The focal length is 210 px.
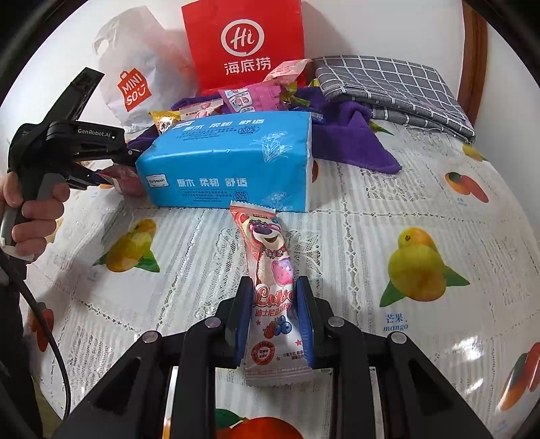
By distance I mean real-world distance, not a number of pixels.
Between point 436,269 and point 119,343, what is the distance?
0.242 meters

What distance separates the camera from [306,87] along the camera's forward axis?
12.92 inches

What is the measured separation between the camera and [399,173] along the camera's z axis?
19.6cm

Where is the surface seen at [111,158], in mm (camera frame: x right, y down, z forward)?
(-166, -72, 155)

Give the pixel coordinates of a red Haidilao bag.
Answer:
(246, 44)

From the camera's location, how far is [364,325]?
105 mm

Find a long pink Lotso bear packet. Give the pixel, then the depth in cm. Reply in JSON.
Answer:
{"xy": [273, 270], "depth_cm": 11.7}

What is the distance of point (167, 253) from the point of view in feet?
0.503

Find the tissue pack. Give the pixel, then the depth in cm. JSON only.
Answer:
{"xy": [233, 162], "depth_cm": 14.3}

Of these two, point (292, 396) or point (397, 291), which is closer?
point (292, 396)

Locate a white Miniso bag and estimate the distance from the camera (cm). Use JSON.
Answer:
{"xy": [135, 81], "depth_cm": 29.8}

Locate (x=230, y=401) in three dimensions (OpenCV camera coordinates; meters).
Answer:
(-0.024, 0.095, 0.084)

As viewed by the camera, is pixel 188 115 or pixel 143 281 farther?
pixel 188 115

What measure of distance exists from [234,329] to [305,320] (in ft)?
0.101

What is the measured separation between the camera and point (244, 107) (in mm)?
214

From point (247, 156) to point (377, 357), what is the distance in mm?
138

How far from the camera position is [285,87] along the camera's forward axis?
219 mm

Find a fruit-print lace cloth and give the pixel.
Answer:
(422, 220)

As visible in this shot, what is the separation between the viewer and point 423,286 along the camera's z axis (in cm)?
11.4

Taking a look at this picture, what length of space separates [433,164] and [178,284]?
0.318m

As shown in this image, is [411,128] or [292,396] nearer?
[292,396]

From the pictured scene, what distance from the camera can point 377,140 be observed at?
0.191m

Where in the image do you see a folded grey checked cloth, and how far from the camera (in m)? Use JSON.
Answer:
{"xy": [388, 84], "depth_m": 0.294}
